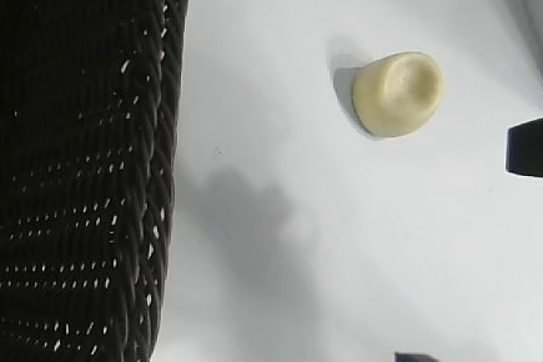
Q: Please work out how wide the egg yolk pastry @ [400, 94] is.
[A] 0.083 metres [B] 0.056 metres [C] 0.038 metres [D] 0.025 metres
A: B
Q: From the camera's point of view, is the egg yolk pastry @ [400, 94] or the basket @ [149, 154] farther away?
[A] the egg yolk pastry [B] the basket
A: A
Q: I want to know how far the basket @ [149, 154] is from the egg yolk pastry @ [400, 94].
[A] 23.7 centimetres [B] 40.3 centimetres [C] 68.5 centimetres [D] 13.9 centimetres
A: A
